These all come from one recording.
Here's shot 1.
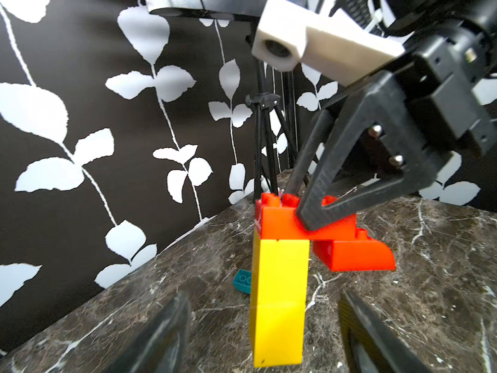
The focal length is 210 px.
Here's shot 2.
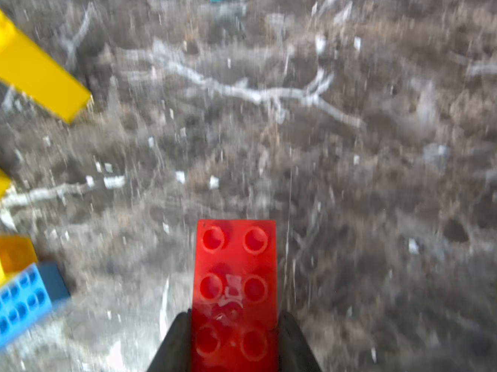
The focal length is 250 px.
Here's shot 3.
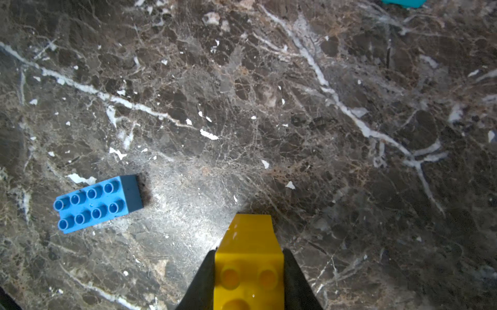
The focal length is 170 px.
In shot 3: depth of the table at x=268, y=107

15.8 centimetres

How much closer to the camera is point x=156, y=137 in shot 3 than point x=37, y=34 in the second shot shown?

7.6 centimetres

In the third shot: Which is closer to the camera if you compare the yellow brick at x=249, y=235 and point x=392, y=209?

the yellow brick at x=249, y=235

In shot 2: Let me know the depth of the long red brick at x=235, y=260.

9.5 centimetres

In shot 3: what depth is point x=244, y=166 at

15.9 centimetres

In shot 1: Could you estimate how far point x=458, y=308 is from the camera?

31.3 centimetres

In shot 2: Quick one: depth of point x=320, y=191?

19.7 centimetres

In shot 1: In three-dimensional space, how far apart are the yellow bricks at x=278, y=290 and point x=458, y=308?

38.0 centimetres

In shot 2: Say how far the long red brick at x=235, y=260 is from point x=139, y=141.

16.1 centimetres

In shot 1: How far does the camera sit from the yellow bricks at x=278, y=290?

13.2 centimetres

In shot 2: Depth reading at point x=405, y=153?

19.9 centimetres

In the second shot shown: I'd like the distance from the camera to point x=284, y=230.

19.2 centimetres

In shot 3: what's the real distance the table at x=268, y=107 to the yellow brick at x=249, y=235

10.3 centimetres

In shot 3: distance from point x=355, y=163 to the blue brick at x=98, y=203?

22.6 centimetres

